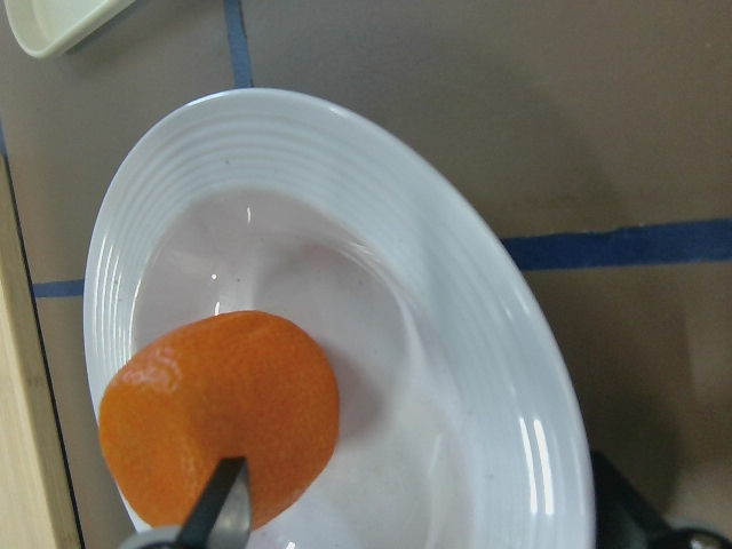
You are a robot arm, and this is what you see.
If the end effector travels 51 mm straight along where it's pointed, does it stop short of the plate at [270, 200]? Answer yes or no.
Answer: No
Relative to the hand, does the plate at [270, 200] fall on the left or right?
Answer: Left
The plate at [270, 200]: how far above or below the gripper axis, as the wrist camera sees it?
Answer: Up: 80 mm
